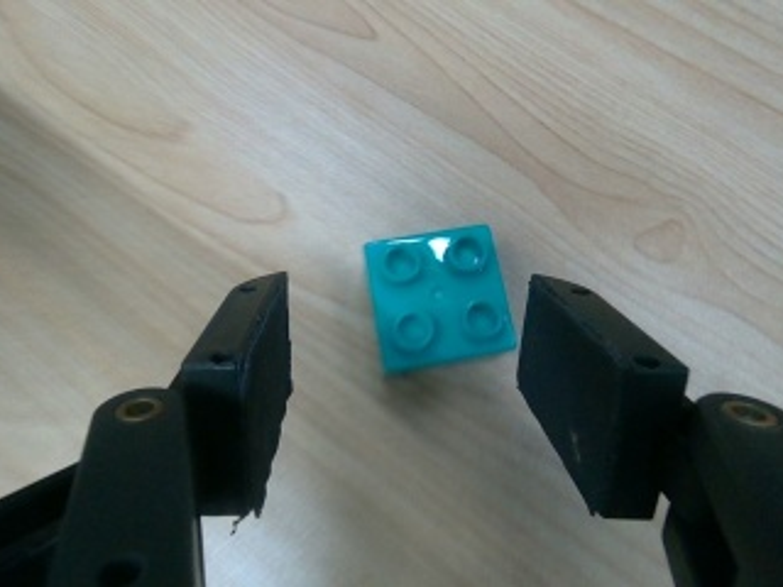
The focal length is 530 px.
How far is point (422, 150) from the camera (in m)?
0.157
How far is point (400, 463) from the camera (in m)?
0.136
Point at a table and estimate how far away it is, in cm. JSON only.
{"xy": [79, 147], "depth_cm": 16.1}
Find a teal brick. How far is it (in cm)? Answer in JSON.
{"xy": [439, 297], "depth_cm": 13.4}
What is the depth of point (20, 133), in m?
0.163
